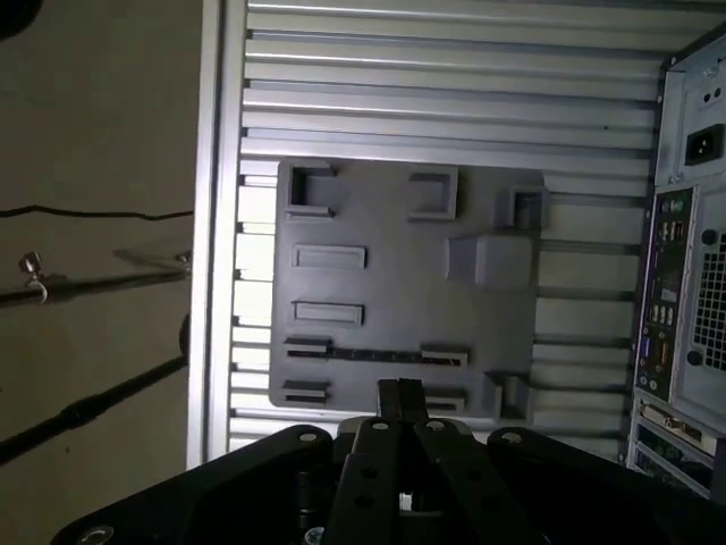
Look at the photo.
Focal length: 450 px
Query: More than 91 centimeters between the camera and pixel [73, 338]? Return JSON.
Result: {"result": true}
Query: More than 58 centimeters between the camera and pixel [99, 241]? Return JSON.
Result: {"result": true}
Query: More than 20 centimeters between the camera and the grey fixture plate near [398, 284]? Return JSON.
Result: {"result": true}
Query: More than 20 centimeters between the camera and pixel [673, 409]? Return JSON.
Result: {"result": true}
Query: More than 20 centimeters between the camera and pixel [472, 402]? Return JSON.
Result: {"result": true}
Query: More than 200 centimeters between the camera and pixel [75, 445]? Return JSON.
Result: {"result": false}
